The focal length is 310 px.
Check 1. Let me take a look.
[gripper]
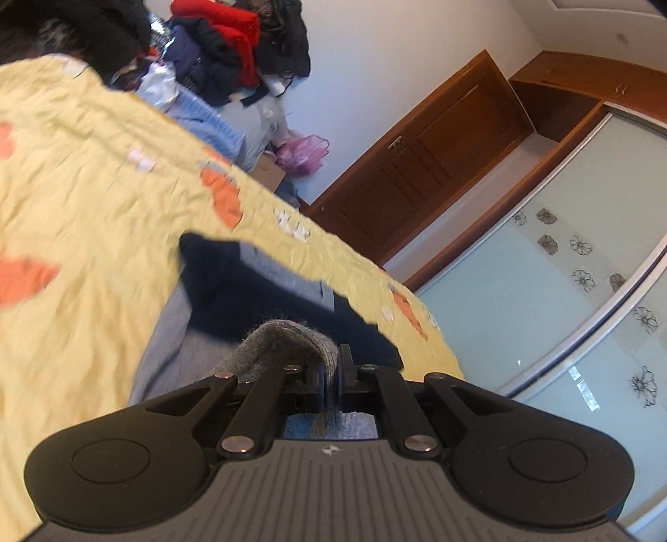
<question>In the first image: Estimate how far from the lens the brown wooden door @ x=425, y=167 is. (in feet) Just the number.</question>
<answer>8.0</answer>
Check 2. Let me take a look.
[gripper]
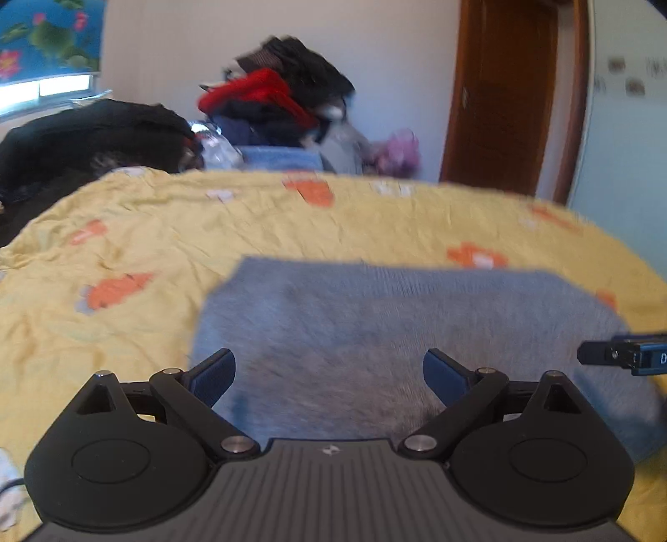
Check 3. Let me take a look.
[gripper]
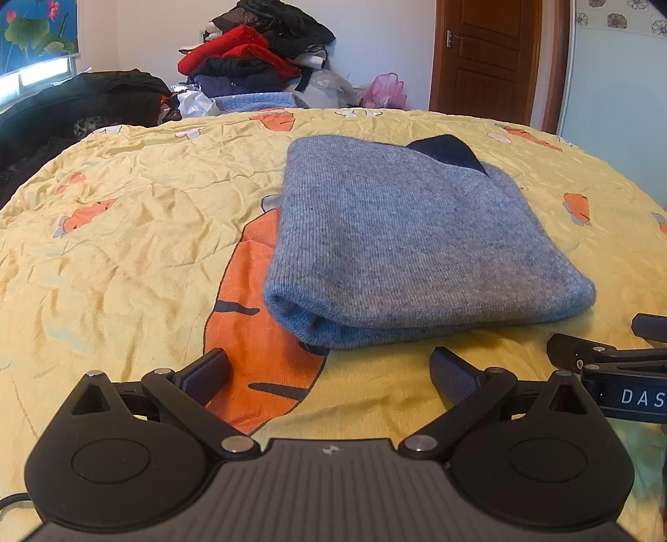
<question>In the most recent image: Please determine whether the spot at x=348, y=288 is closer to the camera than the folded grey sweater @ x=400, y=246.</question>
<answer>yes</answer>
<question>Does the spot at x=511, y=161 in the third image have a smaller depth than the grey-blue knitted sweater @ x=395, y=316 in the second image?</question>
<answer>no</answer>
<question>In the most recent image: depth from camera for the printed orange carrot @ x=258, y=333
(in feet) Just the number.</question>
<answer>0.5</answer>
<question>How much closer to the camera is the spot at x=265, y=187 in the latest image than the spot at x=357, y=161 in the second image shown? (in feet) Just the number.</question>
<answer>5.1</answer>
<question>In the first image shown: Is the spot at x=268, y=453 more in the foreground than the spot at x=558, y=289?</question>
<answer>yes</answer>
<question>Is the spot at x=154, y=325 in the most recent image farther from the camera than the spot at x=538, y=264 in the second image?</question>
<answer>no</answer>
